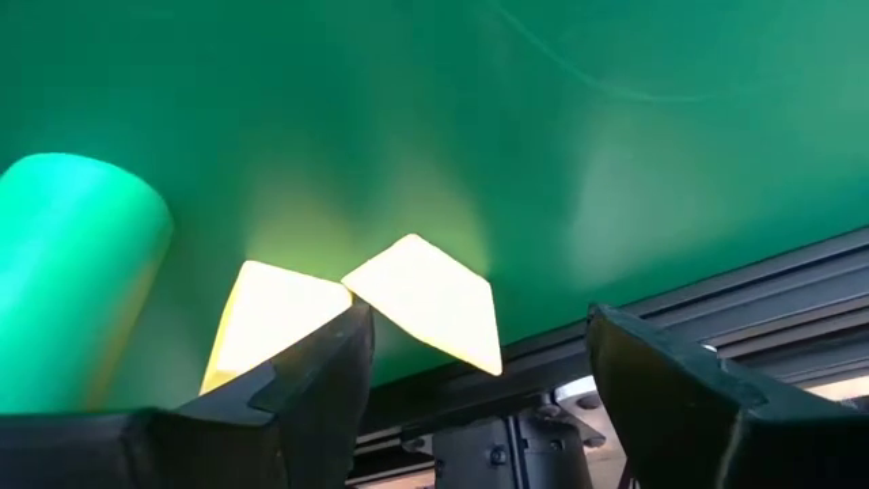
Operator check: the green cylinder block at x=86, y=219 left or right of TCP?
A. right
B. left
B. left
